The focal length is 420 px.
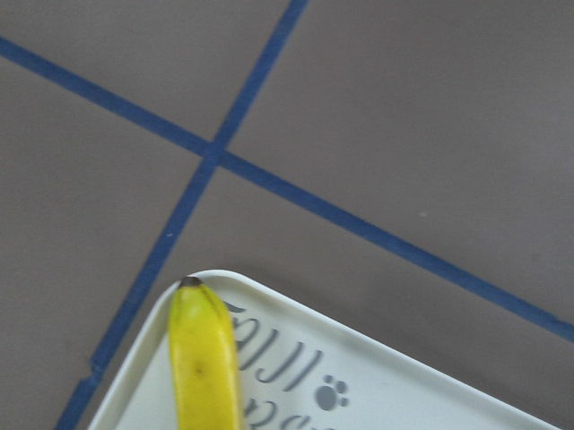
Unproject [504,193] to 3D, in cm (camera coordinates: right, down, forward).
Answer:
(13.8, -1.5, 26.5)

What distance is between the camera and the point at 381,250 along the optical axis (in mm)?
254

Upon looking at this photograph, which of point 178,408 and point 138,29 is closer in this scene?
point 178,408

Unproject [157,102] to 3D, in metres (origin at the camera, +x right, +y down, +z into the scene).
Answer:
(-0.077, -0.068, 0.247)

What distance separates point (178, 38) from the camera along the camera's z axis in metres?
0.252

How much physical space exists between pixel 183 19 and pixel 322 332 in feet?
0.674

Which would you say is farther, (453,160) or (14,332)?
(453,160)

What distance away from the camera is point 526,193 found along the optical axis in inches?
10.50

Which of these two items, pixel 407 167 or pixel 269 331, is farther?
pixel 407 167

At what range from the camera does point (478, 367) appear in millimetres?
254

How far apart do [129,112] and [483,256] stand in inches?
9.15

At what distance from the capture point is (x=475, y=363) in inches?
9.98

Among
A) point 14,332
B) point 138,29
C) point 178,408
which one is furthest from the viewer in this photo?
point 138,29

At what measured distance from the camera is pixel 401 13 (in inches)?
10.55

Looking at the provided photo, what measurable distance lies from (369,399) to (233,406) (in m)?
0.083

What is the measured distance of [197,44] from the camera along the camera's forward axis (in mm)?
253

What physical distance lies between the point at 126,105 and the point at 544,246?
27.3cm

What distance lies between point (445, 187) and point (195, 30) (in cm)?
18.2

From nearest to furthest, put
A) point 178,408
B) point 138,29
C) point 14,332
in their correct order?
1. point 178,408
2. point 14,332
3. point 138,29

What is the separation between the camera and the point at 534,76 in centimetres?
27.4

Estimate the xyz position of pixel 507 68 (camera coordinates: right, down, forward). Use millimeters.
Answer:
(144, -98, 273)

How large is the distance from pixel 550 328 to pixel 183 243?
233 millimetres

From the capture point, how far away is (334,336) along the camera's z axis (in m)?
0.242
